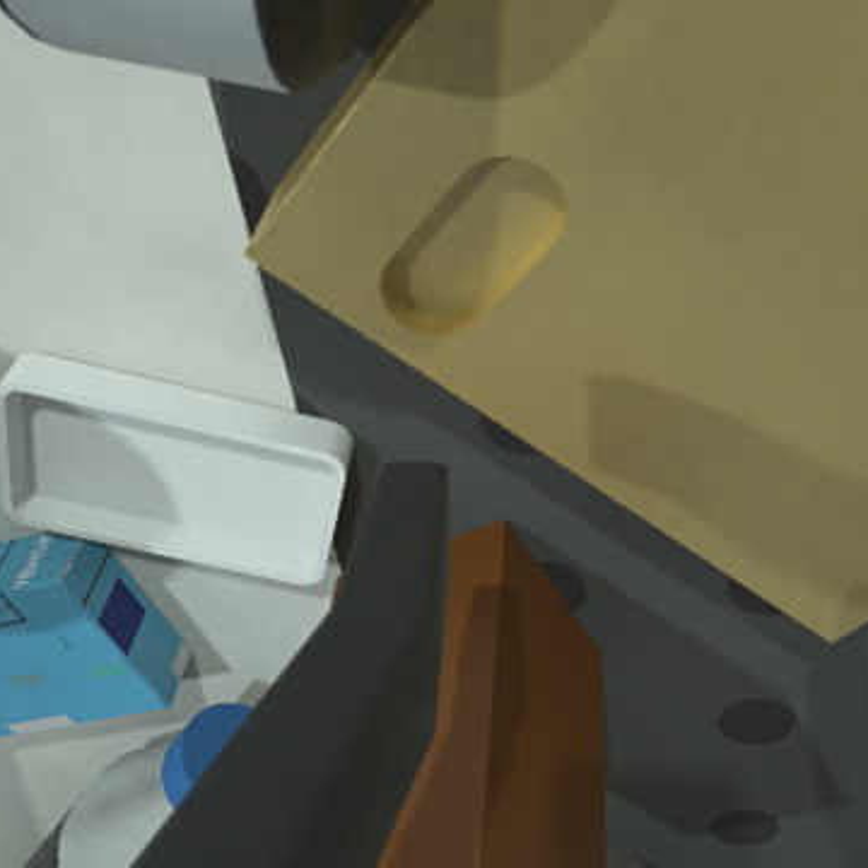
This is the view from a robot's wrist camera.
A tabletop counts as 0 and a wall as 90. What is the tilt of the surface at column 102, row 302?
0°

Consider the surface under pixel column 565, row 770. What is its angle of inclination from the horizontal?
90°

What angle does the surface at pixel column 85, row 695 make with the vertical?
90°

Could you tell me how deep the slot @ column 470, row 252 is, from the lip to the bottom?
7 mm

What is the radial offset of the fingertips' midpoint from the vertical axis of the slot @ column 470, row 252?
35 mm

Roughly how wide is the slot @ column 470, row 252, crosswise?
19 mm

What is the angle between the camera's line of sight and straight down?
40°

